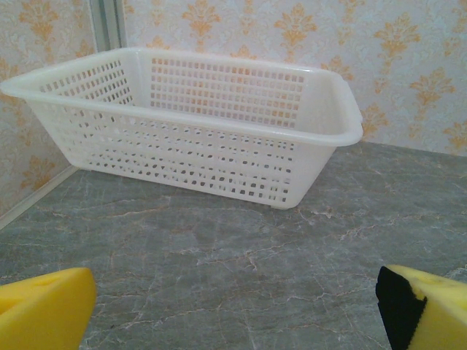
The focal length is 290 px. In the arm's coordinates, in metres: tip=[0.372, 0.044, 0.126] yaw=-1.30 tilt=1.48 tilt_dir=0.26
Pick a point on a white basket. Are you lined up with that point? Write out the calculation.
White basket: pixel (242, 129)
Going straight down, the gripper lands: below the picture
Gap right in the picture ≈ 0.007 m
Gap up in the picture ≈ 0.152 m
Picture right, in the arm's axes = (cos(yaw), sin(yaw)) = (cos(-1.30), sin(-1.30)) = (0.267, -0.964)
Picture up, in the arm's axes = (-sin(yaw), cos(yaw)) = (0.964, 0.267)
Move = gap right × picture right + gap up × picture up = 0.007 × (0.267, -0.964) + 0.152 × (0.964, 0.267) = (0.148, 0.034) m
New position = tip + move = (0.372, 0.044) + (0.148, 0.034) = (0.520, 0.078) m
Length of the move = √(0.148² + 0.034²) = 0.152 m
Lined up (within 0.02 m)? 0.152 ≥ 0.02, so no
